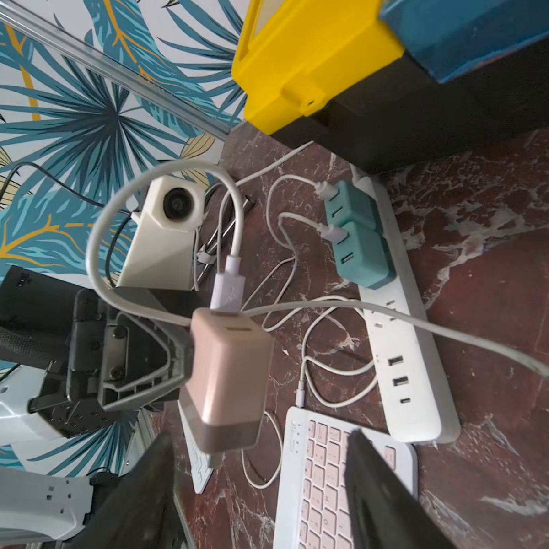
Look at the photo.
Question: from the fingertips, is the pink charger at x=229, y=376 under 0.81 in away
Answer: No.

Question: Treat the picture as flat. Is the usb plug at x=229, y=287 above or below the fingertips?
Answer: Above.

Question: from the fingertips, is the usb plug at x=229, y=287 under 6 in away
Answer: Yes.

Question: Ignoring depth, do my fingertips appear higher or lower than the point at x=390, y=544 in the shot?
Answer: Higher.

